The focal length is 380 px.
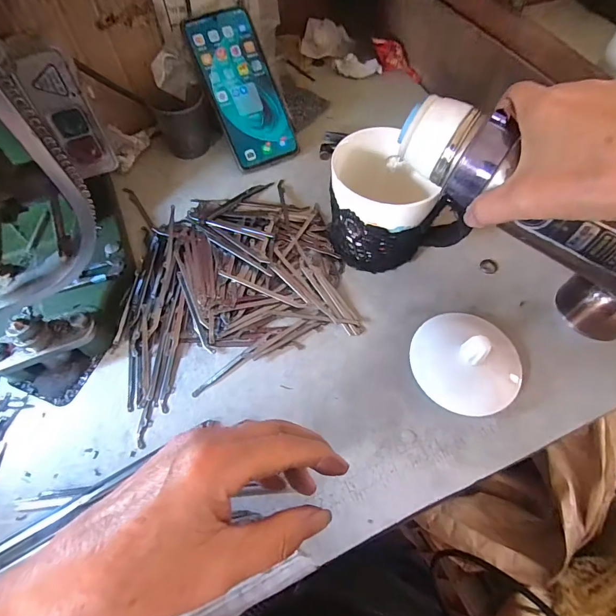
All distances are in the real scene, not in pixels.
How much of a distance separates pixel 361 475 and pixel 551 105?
261mm

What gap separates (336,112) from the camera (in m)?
0.499

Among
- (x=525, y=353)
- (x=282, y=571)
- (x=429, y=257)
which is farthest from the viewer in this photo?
(x=429, y=257)

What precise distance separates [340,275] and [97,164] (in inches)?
9.51

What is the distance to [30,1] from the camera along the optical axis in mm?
325

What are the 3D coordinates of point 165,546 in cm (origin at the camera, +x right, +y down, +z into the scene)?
(-5.6, 9.4, 15.4)

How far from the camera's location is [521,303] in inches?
14.10

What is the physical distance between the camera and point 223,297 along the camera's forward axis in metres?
0.345

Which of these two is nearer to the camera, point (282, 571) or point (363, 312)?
point (282, 571)

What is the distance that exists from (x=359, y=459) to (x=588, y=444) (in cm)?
39.0

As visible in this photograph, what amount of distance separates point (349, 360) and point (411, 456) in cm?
8.7

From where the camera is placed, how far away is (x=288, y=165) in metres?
0.440

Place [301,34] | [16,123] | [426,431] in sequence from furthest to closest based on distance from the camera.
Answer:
1. [301,34]
2. [426,431]
3. [16,123]

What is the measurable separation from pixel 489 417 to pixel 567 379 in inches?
3.19

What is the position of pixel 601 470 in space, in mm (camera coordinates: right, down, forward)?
(366, 202, 481)

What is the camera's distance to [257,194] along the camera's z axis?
0.419 m

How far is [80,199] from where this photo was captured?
0.212 m

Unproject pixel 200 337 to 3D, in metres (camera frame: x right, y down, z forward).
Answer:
(-0.092, 0.025, 0.330)

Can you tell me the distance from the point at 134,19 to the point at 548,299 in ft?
1.609

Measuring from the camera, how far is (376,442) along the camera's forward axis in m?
0.295

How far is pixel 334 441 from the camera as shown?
0.968 ft

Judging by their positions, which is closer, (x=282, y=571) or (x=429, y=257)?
(x=282, y=571)

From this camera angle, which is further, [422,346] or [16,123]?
[422,346]
